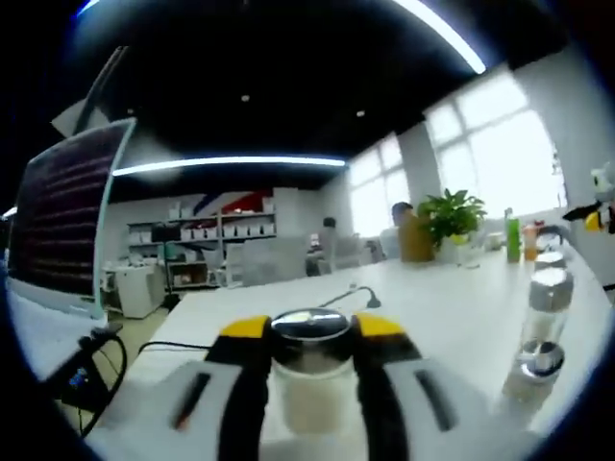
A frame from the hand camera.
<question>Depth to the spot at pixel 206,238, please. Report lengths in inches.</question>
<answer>174.9</answer>
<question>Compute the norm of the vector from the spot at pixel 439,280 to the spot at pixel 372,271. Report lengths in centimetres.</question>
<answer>43.2</answer>
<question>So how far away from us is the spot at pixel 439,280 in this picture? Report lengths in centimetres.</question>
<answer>55.6</answer>
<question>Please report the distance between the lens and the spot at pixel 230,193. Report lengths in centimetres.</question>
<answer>497.3</answer>
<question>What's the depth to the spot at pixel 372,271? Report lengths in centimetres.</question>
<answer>96.9</answer>
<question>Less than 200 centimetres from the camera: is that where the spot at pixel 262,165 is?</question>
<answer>No</answer>
